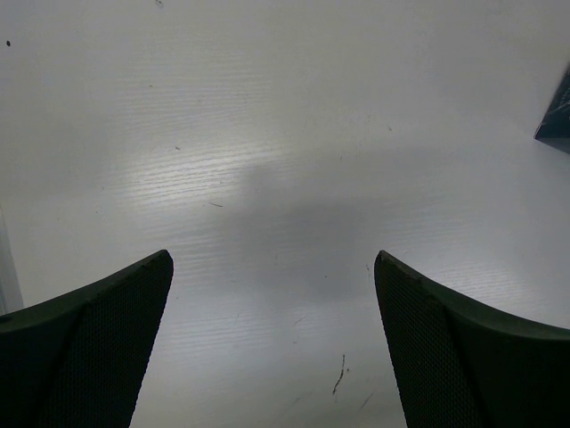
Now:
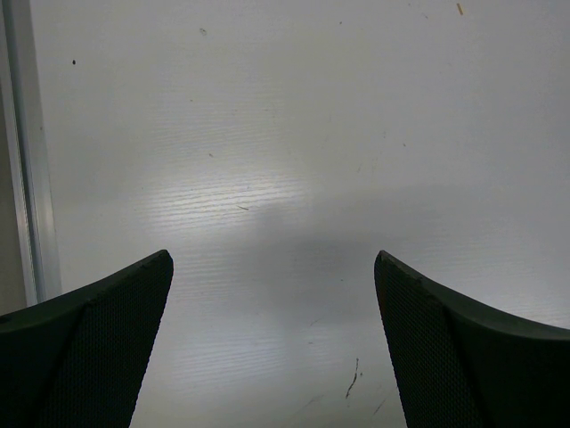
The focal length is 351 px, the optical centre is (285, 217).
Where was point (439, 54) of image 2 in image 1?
[428, 24]
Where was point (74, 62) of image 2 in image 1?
[8, 44]
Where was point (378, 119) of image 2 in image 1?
[361, 101]
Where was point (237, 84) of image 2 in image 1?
[202, 65]
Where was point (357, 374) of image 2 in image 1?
[344, 371]
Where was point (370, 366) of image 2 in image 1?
[357, 360]
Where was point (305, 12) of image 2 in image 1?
out of view
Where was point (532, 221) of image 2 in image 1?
[523, 205]
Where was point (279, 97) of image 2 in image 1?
[250, 79]
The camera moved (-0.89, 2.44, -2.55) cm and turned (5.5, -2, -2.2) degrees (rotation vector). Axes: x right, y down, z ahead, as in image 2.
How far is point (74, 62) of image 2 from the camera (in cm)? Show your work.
Same point in image 1: (8, 44)
Lens distortion: small
Without the rotation = (8, 44) rotated by (-5.5, 2, 2.2) degrees = (44, 78)
Parallax in x = 44 − 74 = -30 px
Pixels from centre = 44 − 285 = -241 px
Depth = (focal length × move right − pixels from centre × move ahead) ÷ parallax = (351 × (-0.89) − (-241) × (-2.55)) ÷ (-30) = (-312.39 − 614.55) ÷ (-30) = -926.94 ÷ (-30) = 30.9 cm
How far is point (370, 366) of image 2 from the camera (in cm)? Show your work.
Same point in image 1: (357, 360)
Lens distortion: small
Without the rotation = (357, 360) rotated by (-5.5, 2, 2.2) degrees = (367, 405)
Parallax in y = 405 − 366 = 39 px
Pixels from centre = 405 − 217 = 188 px
Depth = (focal length × move down − pixels from centre × move ahead) ÷ parallax = (351 × 2.44 − 188 × (-2.55)) ÷ 39 = (856.44 − (-479.4)) ÷ 39 = 1335.84 ÷ 39 = 34.3 cm
